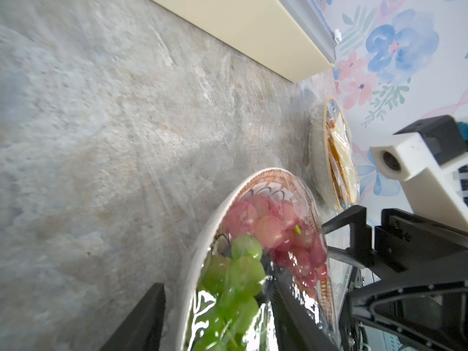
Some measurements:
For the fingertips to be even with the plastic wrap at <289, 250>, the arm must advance 4.3 cm.
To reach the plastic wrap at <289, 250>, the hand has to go right.
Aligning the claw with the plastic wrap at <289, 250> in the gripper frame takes 5.0 cm to the right and 2.1 cm down.
